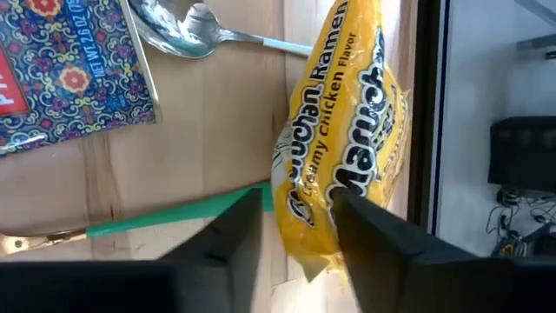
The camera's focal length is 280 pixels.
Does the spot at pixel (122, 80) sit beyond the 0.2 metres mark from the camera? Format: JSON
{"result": false}
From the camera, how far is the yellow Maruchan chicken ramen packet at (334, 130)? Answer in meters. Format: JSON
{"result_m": 0.111}
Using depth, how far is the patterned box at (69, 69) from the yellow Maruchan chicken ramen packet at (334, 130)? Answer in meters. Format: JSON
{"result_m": 0.092}
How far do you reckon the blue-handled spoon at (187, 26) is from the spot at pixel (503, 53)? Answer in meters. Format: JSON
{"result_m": 2.020}
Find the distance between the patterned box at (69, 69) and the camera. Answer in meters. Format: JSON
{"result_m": 0.086}
